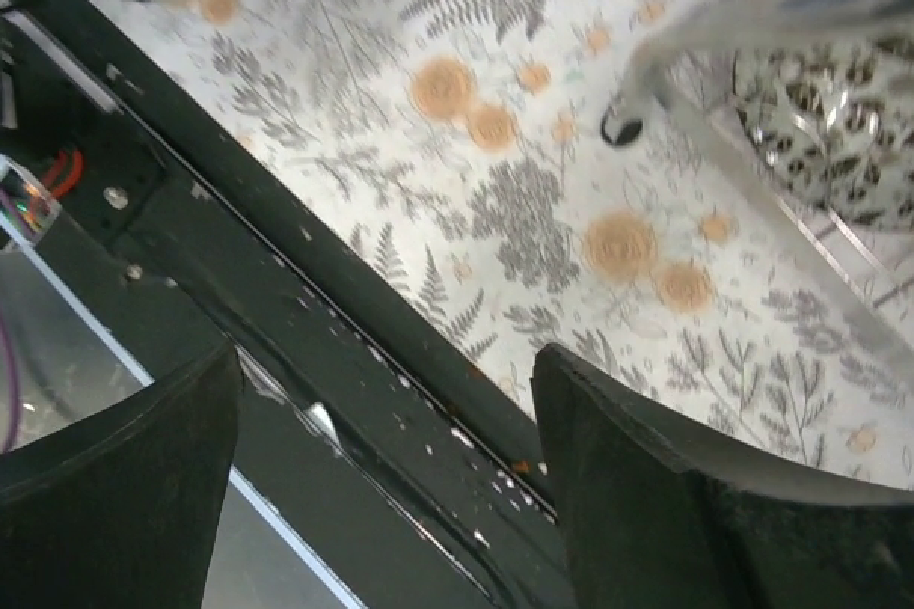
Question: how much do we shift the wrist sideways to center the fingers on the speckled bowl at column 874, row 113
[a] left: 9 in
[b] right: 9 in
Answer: b

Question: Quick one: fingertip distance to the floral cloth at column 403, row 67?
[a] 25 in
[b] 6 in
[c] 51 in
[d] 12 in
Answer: d

